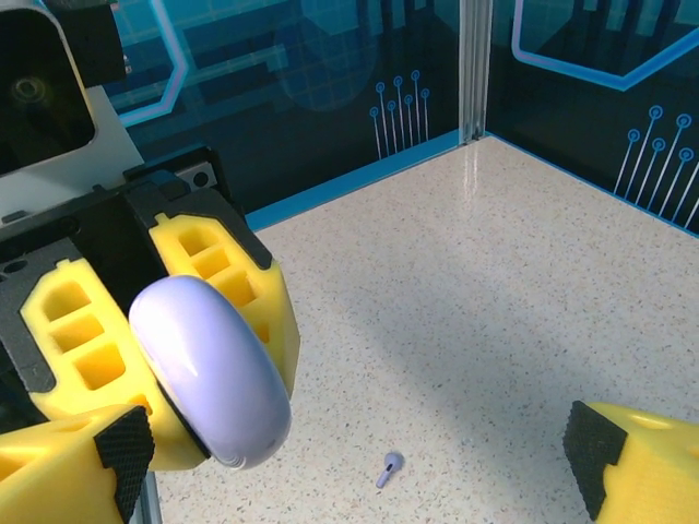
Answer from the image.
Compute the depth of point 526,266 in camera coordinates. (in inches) 22.0in
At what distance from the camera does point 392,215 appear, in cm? 68.9cm
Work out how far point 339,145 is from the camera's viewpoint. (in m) 0.789m
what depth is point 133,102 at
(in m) 0.599m
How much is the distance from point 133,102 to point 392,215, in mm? 413mm
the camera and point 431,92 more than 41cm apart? yes
